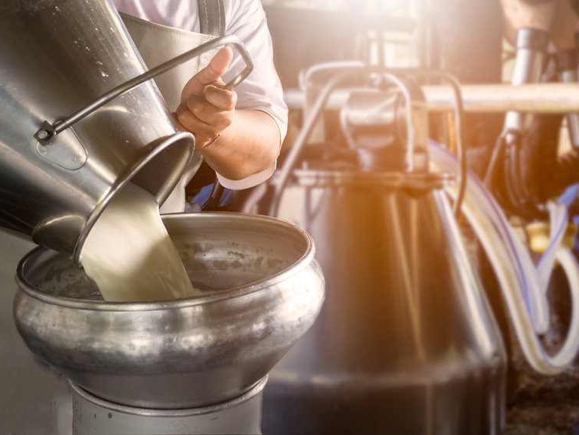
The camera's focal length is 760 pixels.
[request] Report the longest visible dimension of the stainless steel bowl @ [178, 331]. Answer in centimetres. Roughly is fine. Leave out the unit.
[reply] 32
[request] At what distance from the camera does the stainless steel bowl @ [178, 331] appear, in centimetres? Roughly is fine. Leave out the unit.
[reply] 77
